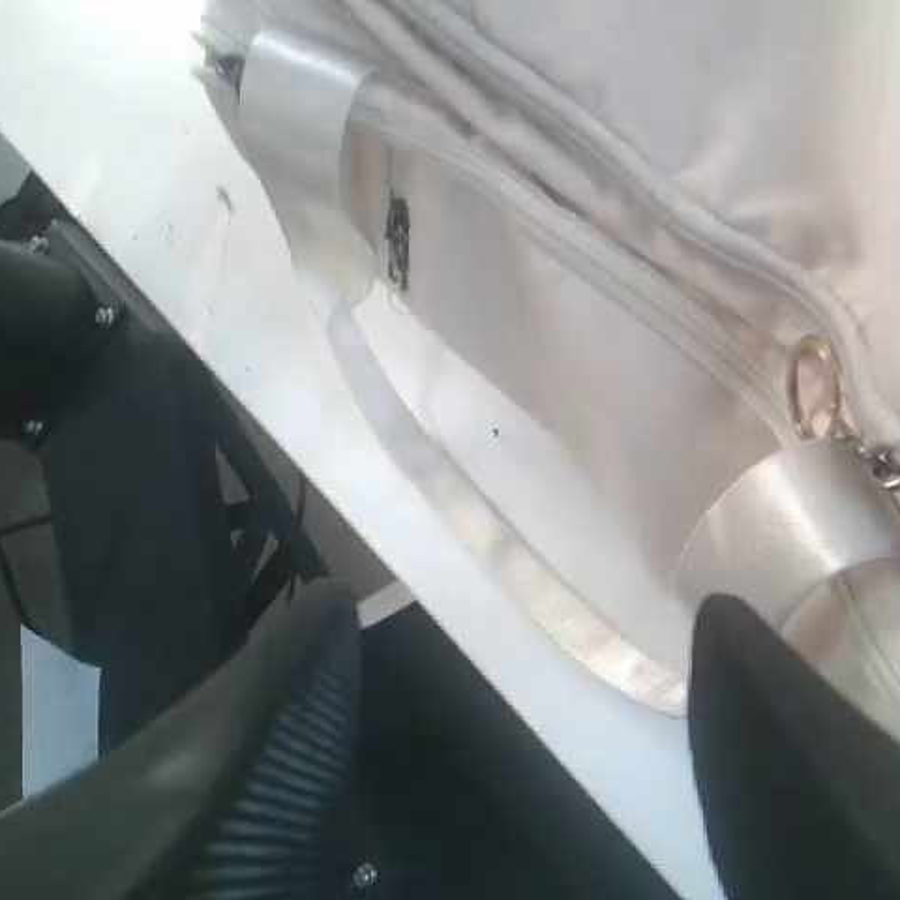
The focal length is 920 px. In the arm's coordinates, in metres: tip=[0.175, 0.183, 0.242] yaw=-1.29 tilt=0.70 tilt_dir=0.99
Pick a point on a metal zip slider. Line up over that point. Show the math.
Metal zip slider: at (812, 347)
Spot straight below the gripper: (836, 598)
Offset right in the picture ≈ 0.014 m (as if seen from straight overhead; perspective puts the point's pixel left of the landing spot)
Offset up in the picture ≈ 0.068 m
Picture right, in the arm's axes = (cos(yaw), sin(yaw)) = (cos(-1.29), sin(-1.29)) = (0.277, -0.961)
Picture up, in the arm's axes = (-sin(yaw), cos(yaw)) = (0.961, 0.277)
Move = offset right · picture right + offset up · picture up = 0.014 · (0.277, -0.961) + 0.068 · (0.961, 0.277) = (0.069, 0.005) m
Goal = tip + move = (0.175, 0.183) + (0.069, 0.005) = (0.244, 0.188) m
Length of the move = √(0.069² + 0.005²) = 0.069 m
Lined up already (within 0.02 m)? 0.069 ≥ 0.02, so no
